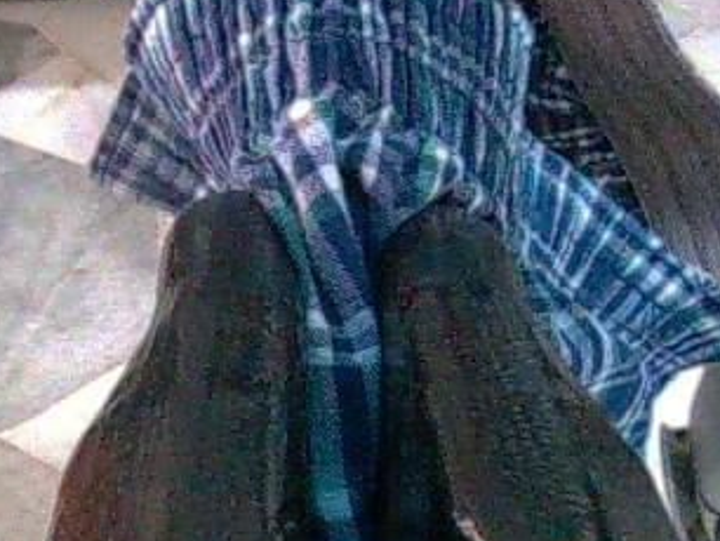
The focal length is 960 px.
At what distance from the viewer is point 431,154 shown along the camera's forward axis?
95mm

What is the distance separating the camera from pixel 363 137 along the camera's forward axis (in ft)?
0.299

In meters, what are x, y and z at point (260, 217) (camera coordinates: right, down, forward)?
(-0.009, -0.005, 0.085)

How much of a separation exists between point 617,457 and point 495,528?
11 millimetres

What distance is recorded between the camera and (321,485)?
0.079 m

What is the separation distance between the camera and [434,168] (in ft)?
0.312

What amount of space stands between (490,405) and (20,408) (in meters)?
0.915

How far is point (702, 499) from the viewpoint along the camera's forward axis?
1.546 feet

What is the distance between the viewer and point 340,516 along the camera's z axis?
78 mm

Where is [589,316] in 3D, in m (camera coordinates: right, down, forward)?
(0.032, 0.006, 0.139)

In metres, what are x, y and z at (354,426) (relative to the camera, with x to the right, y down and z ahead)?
(-0.001, 0.013, 0.080)

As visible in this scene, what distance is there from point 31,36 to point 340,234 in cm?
124.8

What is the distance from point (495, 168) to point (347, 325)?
38 mm

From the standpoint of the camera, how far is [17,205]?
41.36 inches

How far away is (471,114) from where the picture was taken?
0.109 meters

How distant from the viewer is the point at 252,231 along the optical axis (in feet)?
0.268

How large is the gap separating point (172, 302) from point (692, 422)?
0.433 metres

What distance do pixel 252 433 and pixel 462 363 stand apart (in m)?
0.017
